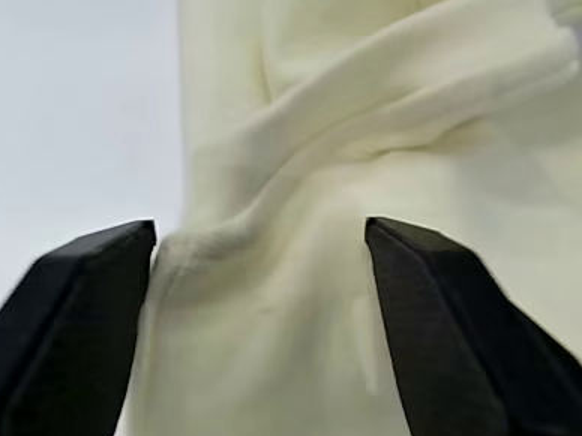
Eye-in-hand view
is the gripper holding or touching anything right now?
its jaws are open around a piece of fabric, but it doesn't look like they've closed on it.

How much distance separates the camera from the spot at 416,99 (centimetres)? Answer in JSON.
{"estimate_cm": 12.1}

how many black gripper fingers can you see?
there are two black gripper fingers.

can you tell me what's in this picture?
it's a blurry close-up of pale cream fabric with a raised fold, lying on a whitish surface between two black gripper fingers.

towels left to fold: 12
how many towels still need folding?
12 towels

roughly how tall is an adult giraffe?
about 5 metres

